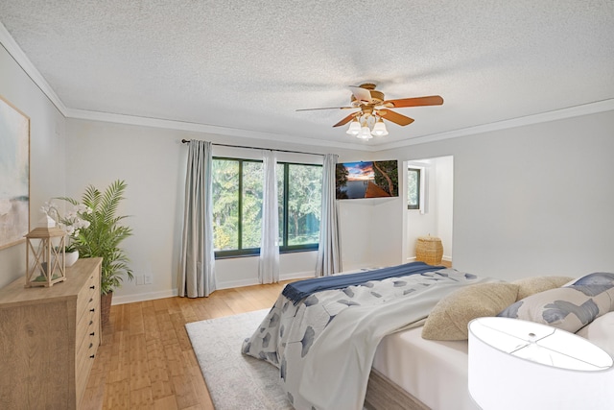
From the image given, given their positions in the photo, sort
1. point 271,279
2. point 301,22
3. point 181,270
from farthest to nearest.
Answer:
point 271,279 > point 181,270 > point 301,22

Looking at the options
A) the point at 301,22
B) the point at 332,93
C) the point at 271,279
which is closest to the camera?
the point at 301,22

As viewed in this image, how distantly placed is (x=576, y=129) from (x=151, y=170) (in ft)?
17.0

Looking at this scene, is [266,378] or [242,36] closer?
[242,36]

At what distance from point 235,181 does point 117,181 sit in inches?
62.7

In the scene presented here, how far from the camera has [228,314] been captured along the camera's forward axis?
377 centimetres

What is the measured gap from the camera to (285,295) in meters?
2.63

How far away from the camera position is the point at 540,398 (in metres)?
0.74

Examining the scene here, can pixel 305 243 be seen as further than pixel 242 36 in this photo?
Yes

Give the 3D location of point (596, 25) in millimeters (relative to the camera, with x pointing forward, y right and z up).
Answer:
(1864, 1705, 1058)

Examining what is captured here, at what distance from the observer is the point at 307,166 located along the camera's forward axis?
18.4ft

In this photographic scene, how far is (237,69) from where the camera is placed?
255cm

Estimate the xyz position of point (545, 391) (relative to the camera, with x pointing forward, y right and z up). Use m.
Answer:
(0.73, 0.55, -0.43)

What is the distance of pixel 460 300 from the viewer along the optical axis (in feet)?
5.59

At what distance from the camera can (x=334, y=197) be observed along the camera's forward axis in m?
5.62

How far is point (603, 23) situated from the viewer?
6.04ft

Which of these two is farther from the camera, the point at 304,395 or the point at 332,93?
the point at 332,93

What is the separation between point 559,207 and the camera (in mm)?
3691

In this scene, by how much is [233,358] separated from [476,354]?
91.2 inches

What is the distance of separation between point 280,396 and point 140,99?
3.14 m

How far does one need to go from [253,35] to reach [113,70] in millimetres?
1381

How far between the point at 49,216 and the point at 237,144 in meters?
2.84

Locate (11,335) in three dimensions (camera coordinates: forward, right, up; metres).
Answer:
(1.75, -1.64, -0.72)
